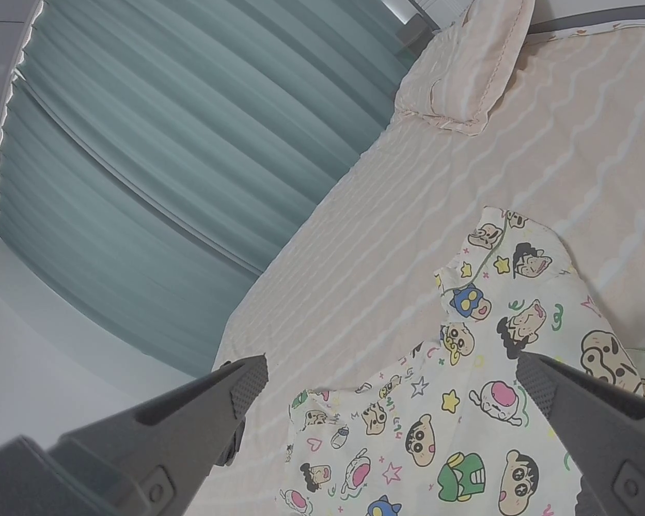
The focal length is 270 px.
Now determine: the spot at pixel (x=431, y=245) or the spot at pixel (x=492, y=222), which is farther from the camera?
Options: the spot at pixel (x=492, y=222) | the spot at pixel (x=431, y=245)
the spot at pixel (x=431, y=245)

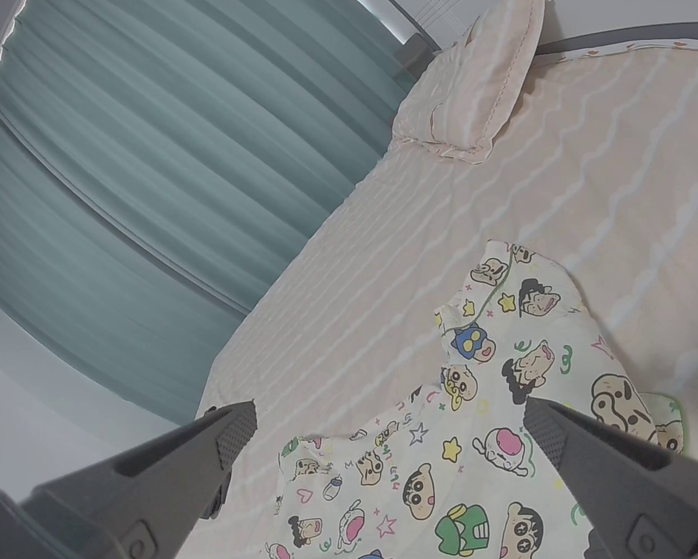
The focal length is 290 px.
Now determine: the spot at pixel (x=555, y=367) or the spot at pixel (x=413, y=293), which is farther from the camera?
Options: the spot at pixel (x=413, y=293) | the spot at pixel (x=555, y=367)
the spot at pixel (x=413, y=293)

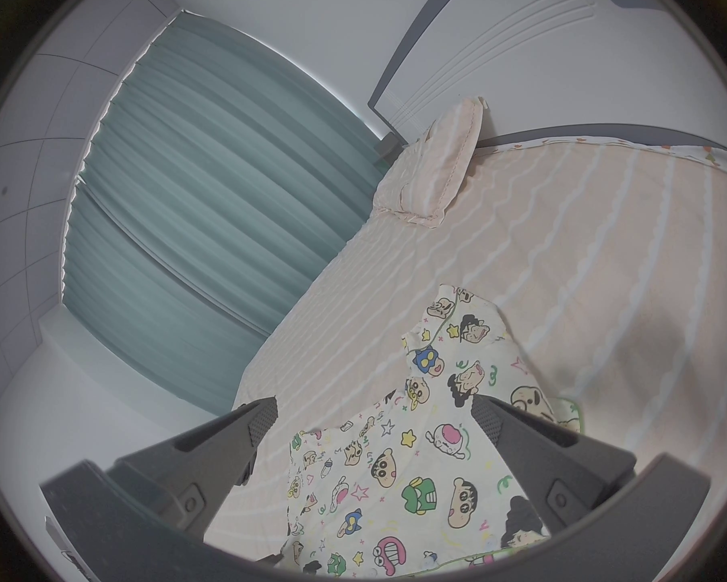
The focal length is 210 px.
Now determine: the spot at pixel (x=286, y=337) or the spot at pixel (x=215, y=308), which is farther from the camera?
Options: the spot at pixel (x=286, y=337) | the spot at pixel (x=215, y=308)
the spot at pixel (x=215, y=308)

